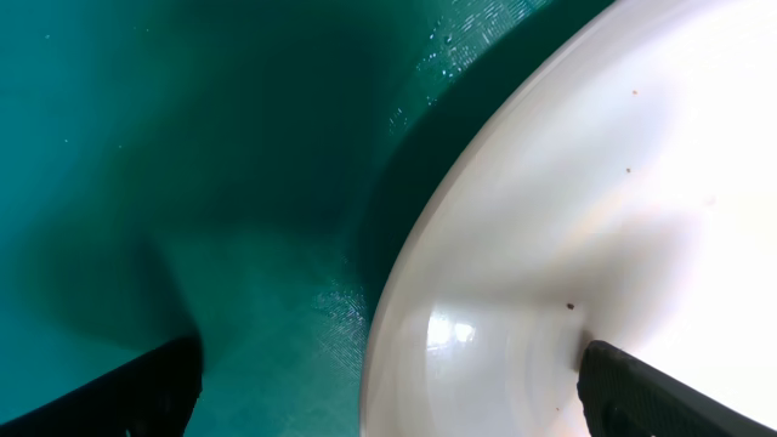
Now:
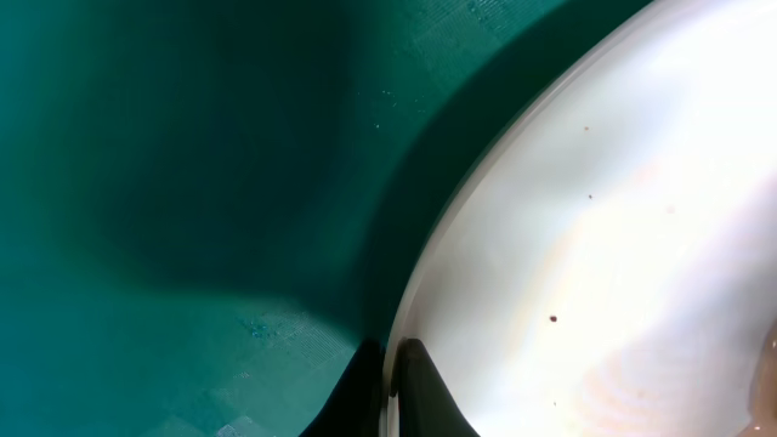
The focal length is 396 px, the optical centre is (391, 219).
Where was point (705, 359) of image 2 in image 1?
out of view
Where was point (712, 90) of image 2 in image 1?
out of view
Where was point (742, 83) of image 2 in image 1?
out of view
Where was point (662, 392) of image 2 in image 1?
out of view
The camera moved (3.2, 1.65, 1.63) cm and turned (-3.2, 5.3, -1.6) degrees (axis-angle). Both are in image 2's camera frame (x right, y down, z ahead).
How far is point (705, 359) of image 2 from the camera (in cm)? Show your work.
In image 1: out of view, so can't triangulate
Depth: about 11.7 cm
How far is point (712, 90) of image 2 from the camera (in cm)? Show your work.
In image 1: out of view, so can't triangulate
Depth: about 8.3 cm
